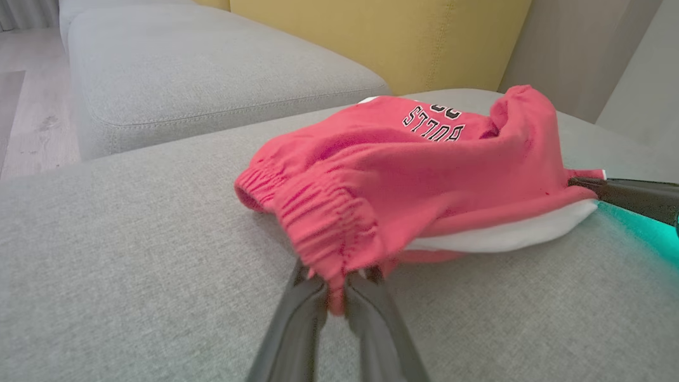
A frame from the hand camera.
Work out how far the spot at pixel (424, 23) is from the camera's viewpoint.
Estimated at 63.9 cm.

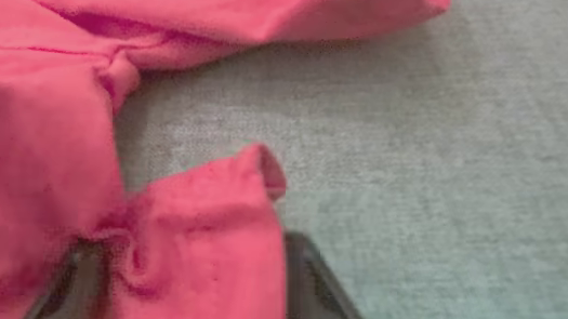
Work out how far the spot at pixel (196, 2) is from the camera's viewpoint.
Estimated at 14.6 cm.

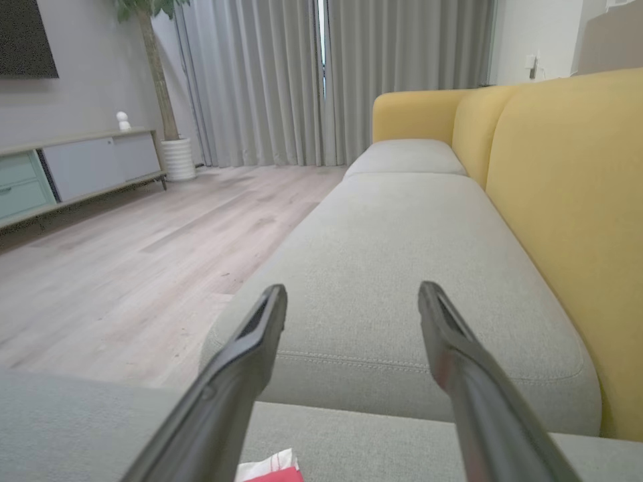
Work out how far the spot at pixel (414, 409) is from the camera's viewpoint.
Estimated at 37.6 cm.

